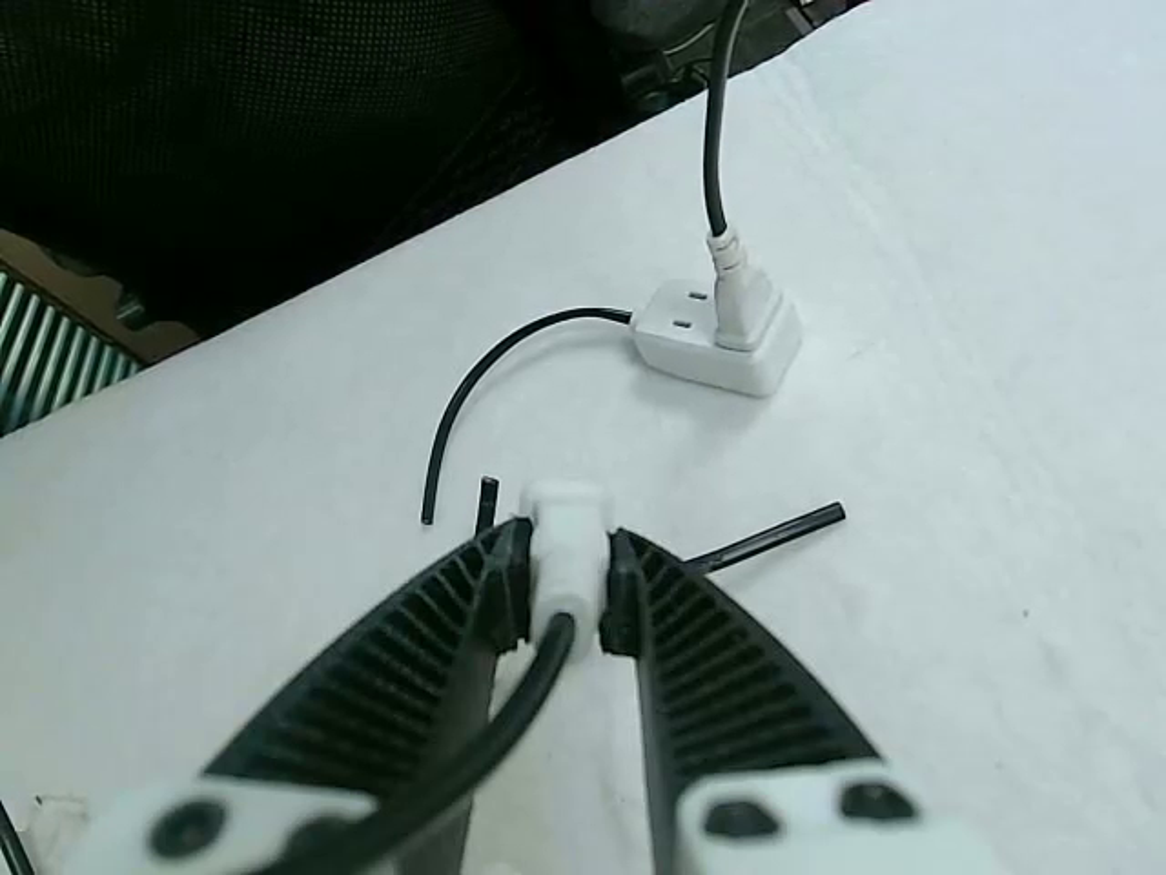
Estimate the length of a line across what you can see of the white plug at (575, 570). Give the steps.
Actual span ≈ 1.2 cm
Opposite edges: (532, 570), (607, 570)
Span in pixels = 607 − 532 = 75 px
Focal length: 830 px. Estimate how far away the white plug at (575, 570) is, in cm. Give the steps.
Depth = focal length × actual span / span in pixels = 830 × 1.2 / 75 = 13.3 cm
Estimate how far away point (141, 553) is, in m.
0.353
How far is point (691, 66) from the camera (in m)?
0.585
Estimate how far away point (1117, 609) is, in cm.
19.1
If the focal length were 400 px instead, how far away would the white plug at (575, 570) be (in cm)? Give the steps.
Depth = focal length × actual span / span in pixels = 400 × 1.2 / 75 = 6.4 cm
